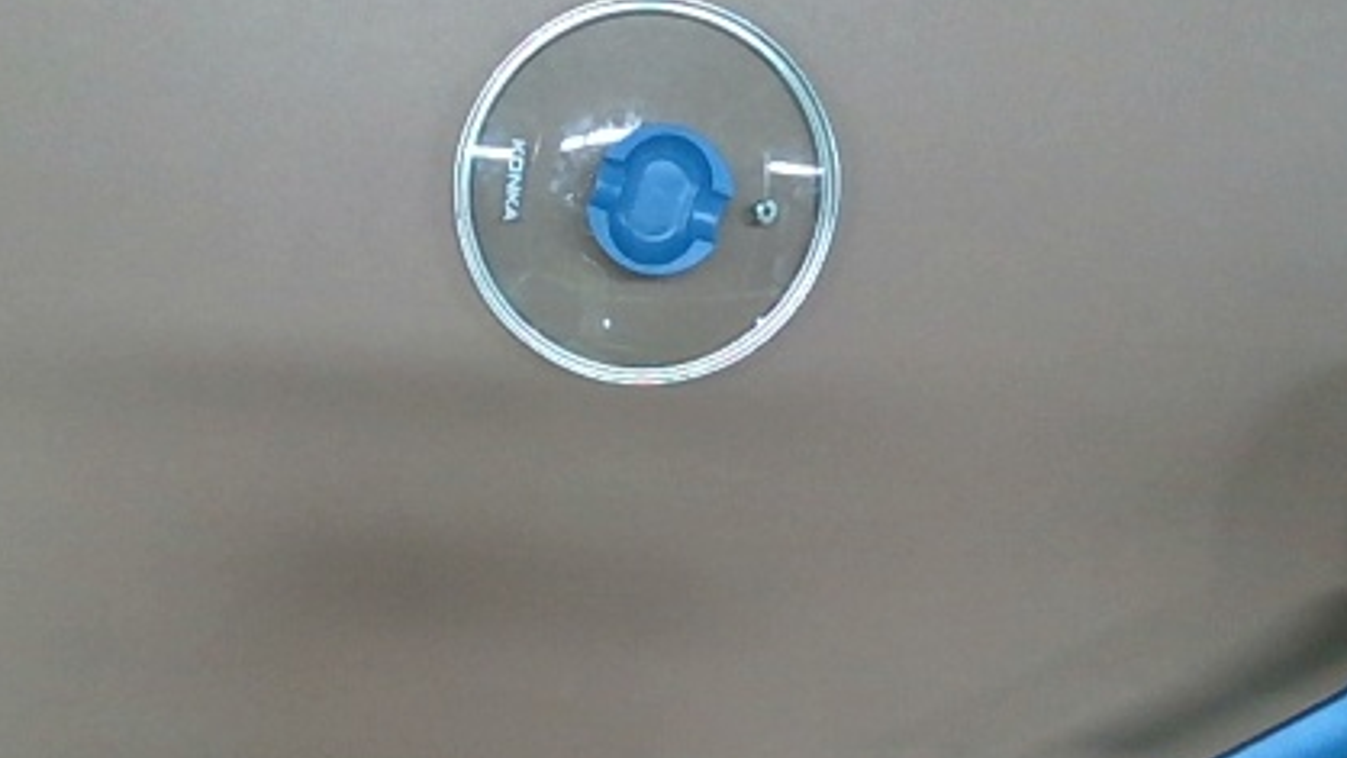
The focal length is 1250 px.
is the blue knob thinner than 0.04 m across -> No
